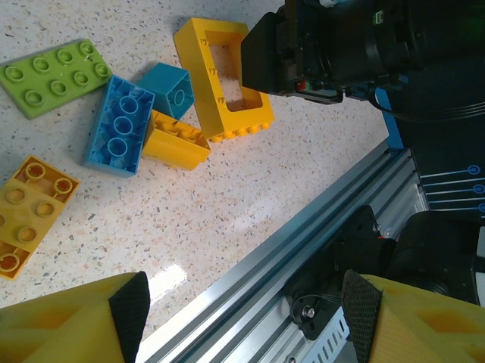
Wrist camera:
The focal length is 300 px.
To tow the blue rectangular brick at x=121, y=125 toward the nearer side edge of the picture, do you pull it right?
No.
Which object has less sideways clearance from the picture's right border, the blue rectangular brick at x=121, y=125 or the orange-yellow studded brick at x=26, y=206?
The blue rectangular brick.
In pixel coordinates where y counts downward from the top row, which of the orange-yellow studded brick at x=26, y=206 or the blue rectangular brick at x=121, y=125 has the larger y value?
The orange-yellow studded brick.
